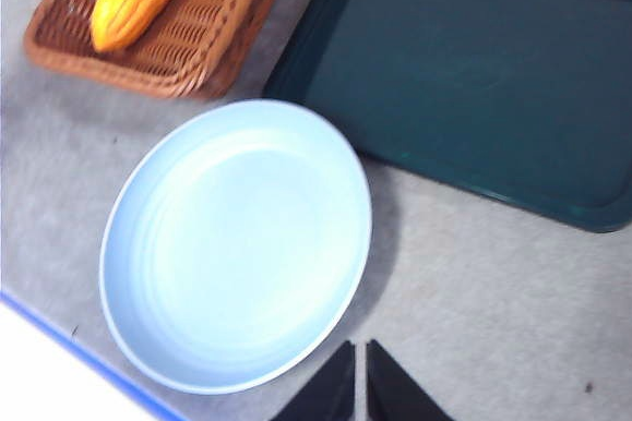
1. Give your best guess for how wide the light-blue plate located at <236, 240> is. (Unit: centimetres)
19.6cm.
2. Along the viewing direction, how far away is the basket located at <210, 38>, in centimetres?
32.9cm.
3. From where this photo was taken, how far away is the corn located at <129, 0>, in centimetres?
39.4cm.
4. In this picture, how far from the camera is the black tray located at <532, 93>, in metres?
0.308m.
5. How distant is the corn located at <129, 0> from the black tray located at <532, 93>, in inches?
12.6in.
